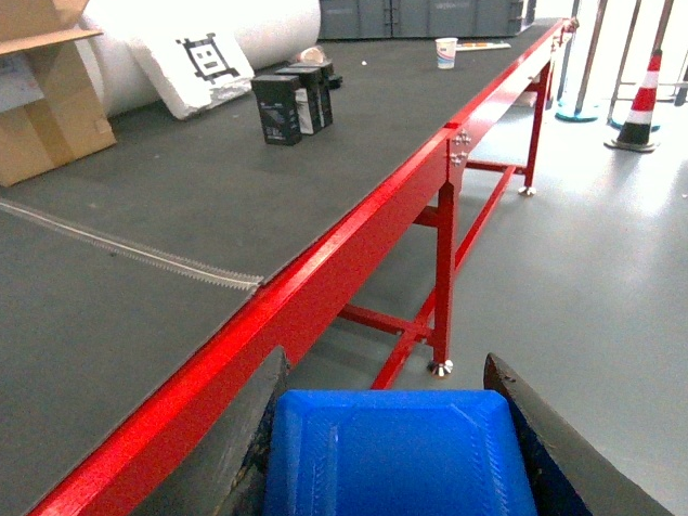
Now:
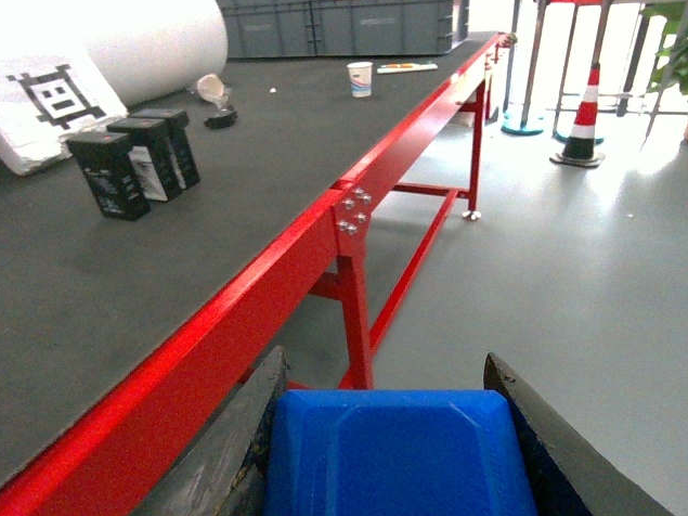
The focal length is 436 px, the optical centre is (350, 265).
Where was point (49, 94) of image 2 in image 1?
[201, 56]
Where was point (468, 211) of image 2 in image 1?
[524, 187]
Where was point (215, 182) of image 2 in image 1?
[345, 123]
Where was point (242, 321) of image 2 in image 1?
[398, 204]
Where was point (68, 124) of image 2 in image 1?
[214, 80]
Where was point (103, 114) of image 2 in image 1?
[238, 74]
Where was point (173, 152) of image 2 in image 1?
[320, 96]
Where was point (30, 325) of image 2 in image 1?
[252, 198]
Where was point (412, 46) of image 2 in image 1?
[483, 28]
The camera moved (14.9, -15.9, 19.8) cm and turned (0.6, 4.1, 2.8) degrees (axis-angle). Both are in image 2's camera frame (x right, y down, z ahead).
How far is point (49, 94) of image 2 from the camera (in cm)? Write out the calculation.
Match in image 1: (201, 56)
Lens distortion: small
With the camera's turn undone = (201, 56) rotated by (-0.6, -4.1, -2.8) degrees = (156, 64)
Shift in x = 156 - 49 = 107 px
Pixels from centre = 156 - 350 = -194 px
Depth = (focal length * move right - pixels from centre * move ahead) / shift = (436 * 14.9 - (-194) * 19.8) / 107 = (6496.4 - (-3841.2)) / 107 = 10337.6 / 107 = 96.6 cm
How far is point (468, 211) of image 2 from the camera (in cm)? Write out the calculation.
Match in image 1: (524, 187)
Lens distortion: small
With the camera's turn undone = (524, 187) rotated by (-0.6, -4.1, -2.8) degrees = (485, 186)
Shift in y = 186 - 211 = -25 px
Pixels from centre = 186 - 265 = -79 px
Depth = (focal length * move down - pixels from centre * move ahead) / shift = (436 * (-15.9) - (-79) * 19.8) / (-25) = (-6932.4 - (-1564.2)) / (-25) = -5368.2 / (-25) = 214.7 cm
